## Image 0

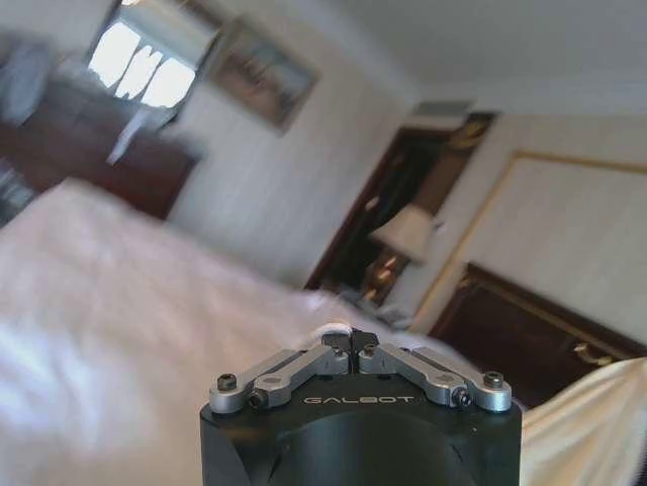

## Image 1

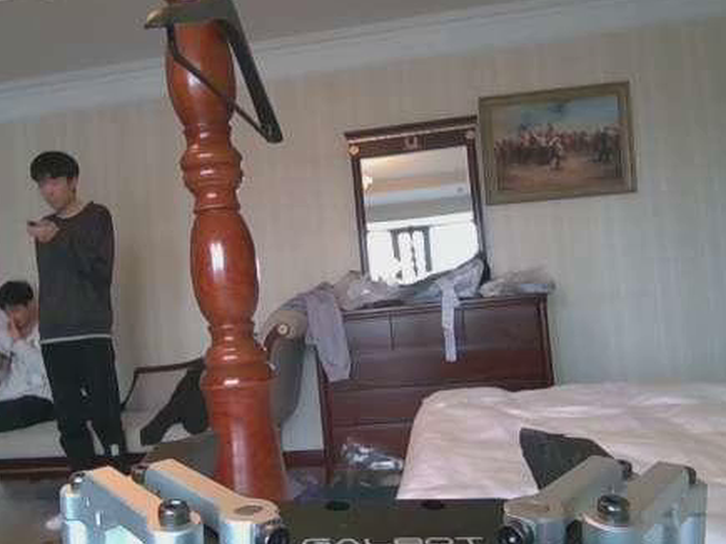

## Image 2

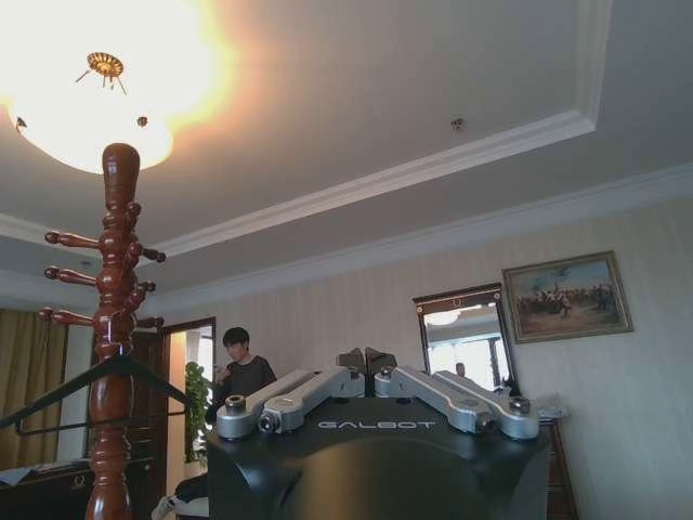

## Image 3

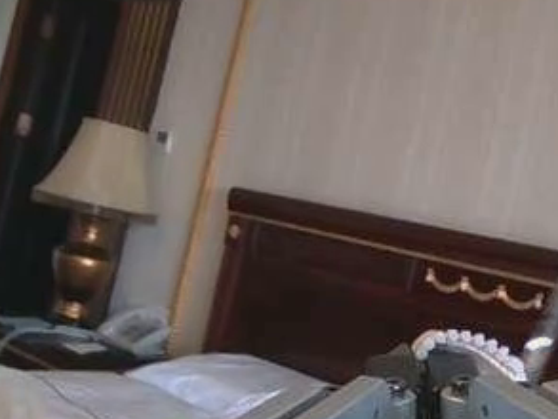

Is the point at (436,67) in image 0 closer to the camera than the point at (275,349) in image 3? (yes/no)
No.
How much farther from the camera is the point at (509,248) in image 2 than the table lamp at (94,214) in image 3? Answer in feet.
2.7 feet.
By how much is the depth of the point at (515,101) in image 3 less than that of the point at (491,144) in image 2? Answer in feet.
2.2 feet.
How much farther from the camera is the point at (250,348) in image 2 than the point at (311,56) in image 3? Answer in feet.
6.4 feet.
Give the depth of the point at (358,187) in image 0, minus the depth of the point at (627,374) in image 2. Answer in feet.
3.5 feet.
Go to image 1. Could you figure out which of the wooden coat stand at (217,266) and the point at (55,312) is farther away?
The point at (55,312).
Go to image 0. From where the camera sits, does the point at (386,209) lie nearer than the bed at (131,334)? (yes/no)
No.
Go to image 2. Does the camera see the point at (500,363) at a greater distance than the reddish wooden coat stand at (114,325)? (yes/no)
Yes.
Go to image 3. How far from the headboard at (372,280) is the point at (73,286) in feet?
3.7 feet.
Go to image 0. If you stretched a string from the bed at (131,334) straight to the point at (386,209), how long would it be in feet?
11.3 feet.
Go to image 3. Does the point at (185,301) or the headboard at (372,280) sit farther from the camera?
The point at (185,301).
